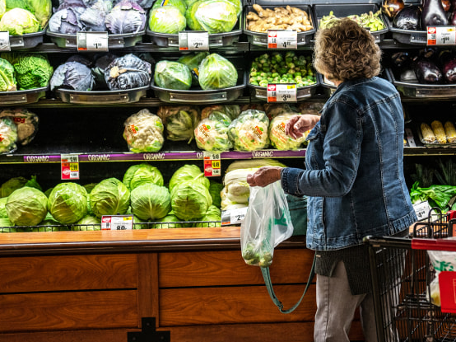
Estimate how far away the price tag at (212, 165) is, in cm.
365.0
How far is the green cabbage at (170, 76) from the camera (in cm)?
365.2
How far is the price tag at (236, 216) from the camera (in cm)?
347.9
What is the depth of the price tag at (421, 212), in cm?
354.1
